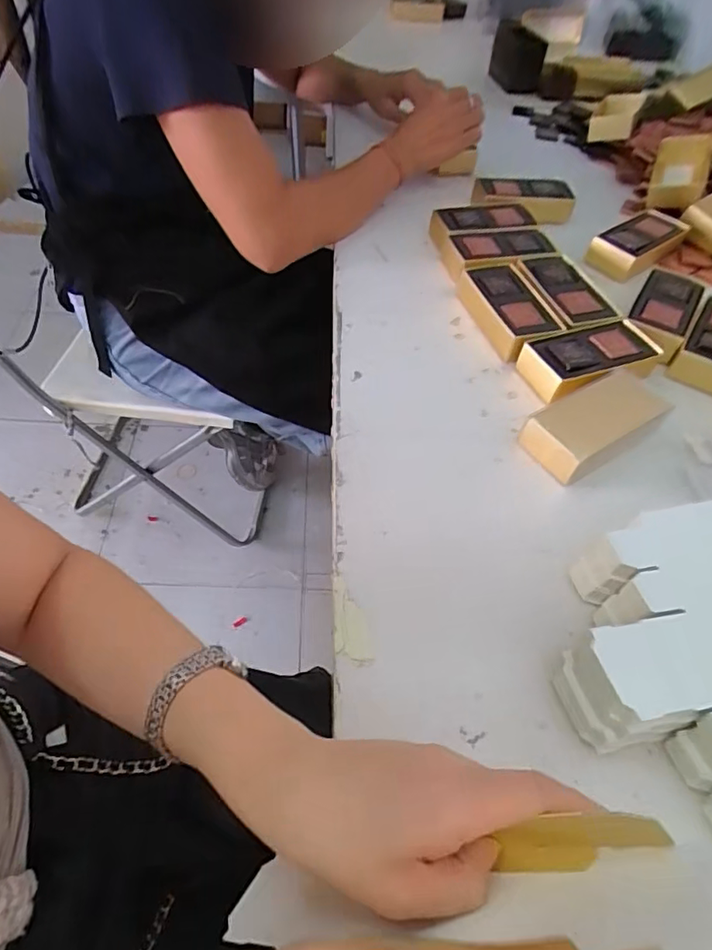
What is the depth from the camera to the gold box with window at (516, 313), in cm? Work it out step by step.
Opposite edges: (460, 276), (517, 356)
Actual size across the view ≈ 10.0 cm
Size in pixels = √((517 − 460)² + (356 − 276)²) = 98 px
Focal length ≈ 540 px
Distance = focal length × actual size ÷ size in pixels = 540 × 10.0 ÷ 98 = 55.1 cm
